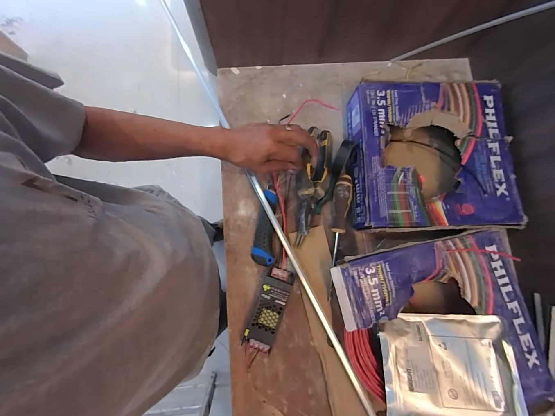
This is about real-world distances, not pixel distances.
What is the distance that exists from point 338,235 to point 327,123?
0.23 meters

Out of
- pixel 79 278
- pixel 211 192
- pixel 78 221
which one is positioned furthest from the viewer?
pixel 211 192

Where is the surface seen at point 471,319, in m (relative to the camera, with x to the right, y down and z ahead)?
(0.304, 0.174, 0.401)

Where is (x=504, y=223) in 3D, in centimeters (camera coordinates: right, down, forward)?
(37.4, 2.6, 42.3)

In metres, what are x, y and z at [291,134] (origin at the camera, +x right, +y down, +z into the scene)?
(0.022, -0.115, 0.404)

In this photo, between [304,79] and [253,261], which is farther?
[304,79]

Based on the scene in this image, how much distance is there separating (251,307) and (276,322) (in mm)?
56

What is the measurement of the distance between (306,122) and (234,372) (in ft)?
1.58

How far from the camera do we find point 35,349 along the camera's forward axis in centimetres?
17.7

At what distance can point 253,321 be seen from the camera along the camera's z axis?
0.43 metres

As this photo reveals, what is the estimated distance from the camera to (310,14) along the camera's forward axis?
46.1 centimetres

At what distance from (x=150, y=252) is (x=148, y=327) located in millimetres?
100

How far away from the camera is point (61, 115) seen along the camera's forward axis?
309 mm

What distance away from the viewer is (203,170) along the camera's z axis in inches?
56.45

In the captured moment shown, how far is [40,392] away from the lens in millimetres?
174

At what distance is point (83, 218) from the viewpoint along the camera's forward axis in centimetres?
24.2

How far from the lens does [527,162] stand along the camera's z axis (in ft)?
1.46

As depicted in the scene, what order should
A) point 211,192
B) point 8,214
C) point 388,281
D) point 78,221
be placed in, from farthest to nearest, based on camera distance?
point 211,192, point 388,281, point 78,221, point 8,214

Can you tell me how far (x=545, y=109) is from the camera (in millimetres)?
426

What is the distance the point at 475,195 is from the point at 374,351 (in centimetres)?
31.6

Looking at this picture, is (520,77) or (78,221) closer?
(78,221)

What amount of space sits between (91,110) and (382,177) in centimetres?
45.7
